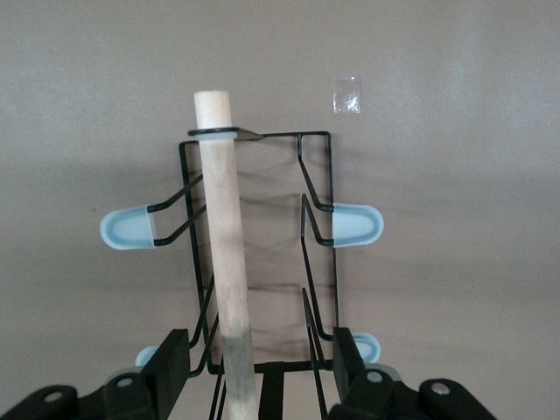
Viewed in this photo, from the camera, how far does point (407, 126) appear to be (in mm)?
294

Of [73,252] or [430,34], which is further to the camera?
[73,252]

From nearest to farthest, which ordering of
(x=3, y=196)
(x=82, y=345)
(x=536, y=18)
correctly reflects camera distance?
1. (x=536, y=18)
2. (x=3, y=196)
3. (x=82, y=345)

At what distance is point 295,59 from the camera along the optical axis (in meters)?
0.28

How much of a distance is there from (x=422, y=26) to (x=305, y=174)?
0.15m

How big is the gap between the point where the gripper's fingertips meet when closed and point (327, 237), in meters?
0.17

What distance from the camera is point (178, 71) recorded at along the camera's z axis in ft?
0.94

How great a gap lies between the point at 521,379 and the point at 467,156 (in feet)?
0.78

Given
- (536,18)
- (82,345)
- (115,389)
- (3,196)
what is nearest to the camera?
(115,389)

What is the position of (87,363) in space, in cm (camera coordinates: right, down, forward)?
(-20.2, 15.5, 34.8)

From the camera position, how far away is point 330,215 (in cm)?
31.1

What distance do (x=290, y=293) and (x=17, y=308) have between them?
273 mm

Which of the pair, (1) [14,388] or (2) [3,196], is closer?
(2) [3,196]

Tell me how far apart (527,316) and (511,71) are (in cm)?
22.9

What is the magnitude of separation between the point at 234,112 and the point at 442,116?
0.591 feet

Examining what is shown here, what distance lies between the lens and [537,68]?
0.925ft

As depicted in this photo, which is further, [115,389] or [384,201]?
[384,201]

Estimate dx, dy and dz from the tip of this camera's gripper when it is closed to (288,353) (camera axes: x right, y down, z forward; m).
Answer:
(0.016, 0.078, 0.177)

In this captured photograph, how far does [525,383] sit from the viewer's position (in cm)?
34.3

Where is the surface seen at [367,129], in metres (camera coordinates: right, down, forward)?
(0.073, -0.073, 0.295)

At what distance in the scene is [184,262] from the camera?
324mm

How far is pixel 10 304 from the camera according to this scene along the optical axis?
0.34 metres

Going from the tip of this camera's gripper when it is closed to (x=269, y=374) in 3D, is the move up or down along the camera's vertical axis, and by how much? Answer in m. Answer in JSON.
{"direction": "down", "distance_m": 0.095}

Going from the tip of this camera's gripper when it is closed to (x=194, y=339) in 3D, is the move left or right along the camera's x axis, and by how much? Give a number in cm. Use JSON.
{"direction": "left", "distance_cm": 7.5}

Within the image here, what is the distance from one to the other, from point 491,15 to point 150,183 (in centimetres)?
32.2

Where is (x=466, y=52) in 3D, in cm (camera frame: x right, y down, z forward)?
(15.4, -13.5, 28.0)

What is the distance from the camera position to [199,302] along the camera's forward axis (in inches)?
13.05
